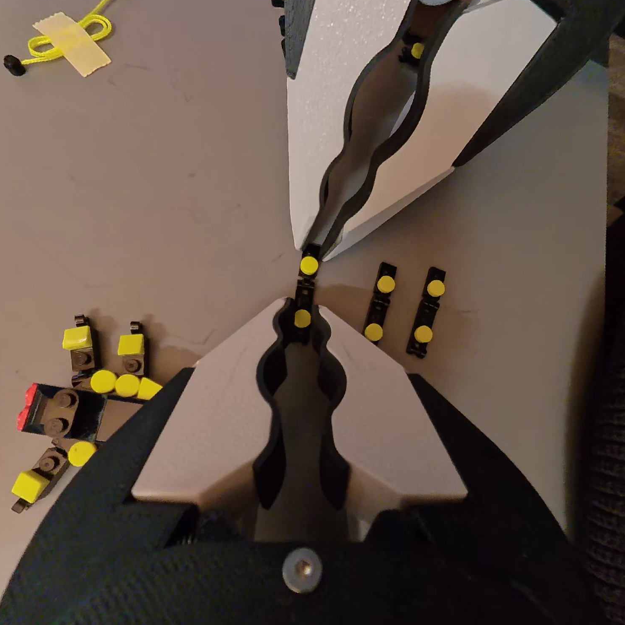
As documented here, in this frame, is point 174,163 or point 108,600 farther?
point 174,163

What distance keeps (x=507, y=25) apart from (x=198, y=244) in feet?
0.42

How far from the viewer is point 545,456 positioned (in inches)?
6.24

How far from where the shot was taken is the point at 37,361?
13.0 cm

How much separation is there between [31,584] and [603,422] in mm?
197

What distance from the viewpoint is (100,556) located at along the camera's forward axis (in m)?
0.05

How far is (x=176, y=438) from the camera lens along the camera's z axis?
7.3 cm

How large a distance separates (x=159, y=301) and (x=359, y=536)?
5.07 inches

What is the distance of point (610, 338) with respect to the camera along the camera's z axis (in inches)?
7.29

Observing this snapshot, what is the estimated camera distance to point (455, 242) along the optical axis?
0.18m

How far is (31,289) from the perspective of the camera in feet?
0.45

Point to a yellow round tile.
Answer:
(301,318)

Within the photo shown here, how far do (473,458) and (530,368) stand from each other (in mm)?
126

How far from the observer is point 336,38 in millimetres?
105

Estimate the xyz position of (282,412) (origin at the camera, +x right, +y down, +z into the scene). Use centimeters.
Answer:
(-1.3, 4.4, 14.2)

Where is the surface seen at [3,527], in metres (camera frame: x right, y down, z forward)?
(-0.109, 0.077, 0.113)
